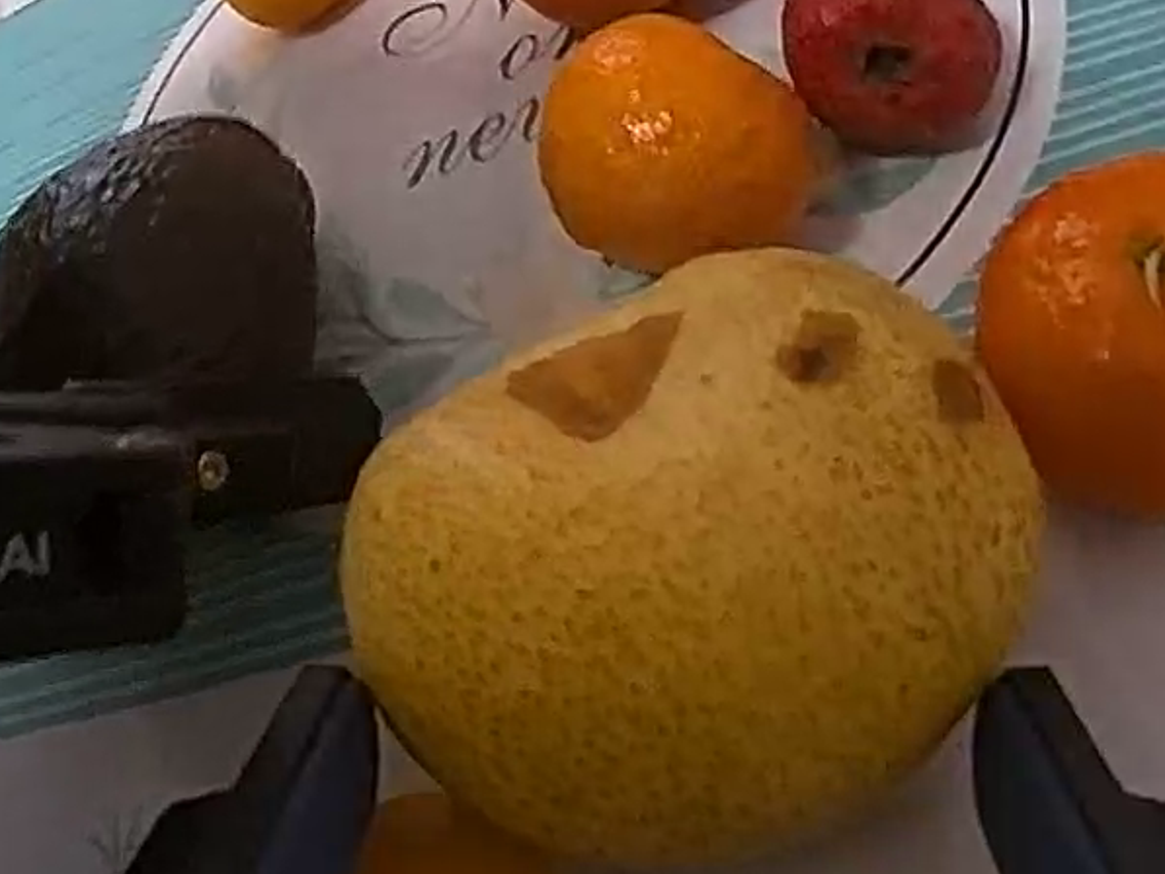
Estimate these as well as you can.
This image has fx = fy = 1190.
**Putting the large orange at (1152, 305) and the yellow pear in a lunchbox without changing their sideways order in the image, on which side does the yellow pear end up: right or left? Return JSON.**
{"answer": "left"}

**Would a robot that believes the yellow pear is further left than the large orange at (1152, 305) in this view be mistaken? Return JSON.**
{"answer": "no"}

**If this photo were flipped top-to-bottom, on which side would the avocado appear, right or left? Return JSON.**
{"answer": "left"}

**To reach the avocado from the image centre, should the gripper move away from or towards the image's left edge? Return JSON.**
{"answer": "towards"}

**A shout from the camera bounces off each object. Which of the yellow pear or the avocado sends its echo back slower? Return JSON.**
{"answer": "the avocado"}

